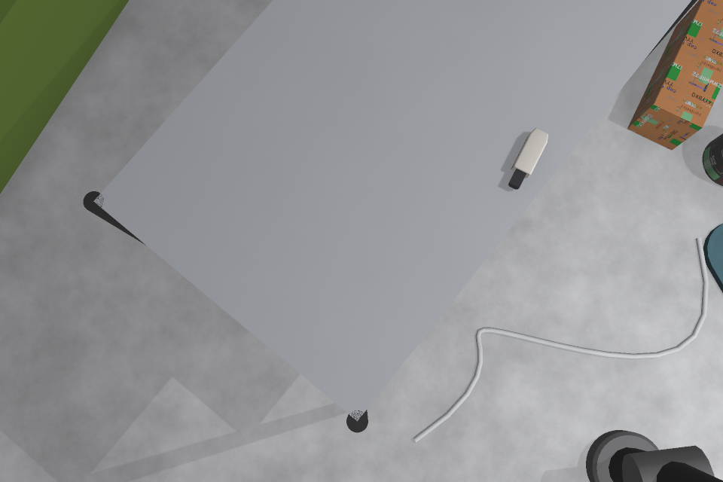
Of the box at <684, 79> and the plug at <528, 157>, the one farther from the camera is the box.
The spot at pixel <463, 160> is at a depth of 56 cm.
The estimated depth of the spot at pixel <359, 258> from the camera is 55 cm.
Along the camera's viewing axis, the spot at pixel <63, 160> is 100 cm out.
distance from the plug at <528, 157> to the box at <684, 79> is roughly 47 cm
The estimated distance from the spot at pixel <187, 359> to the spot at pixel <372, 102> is 51 cm.
